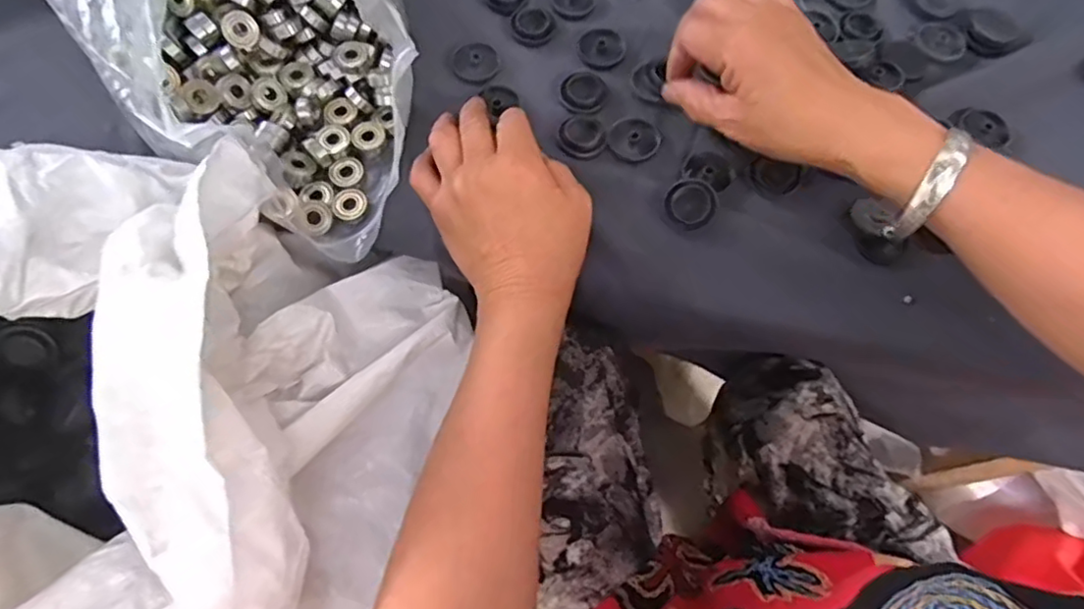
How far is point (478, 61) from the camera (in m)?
0.435
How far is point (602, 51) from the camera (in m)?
0.444
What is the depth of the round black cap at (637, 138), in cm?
41.9
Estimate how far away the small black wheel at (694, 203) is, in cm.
39.2
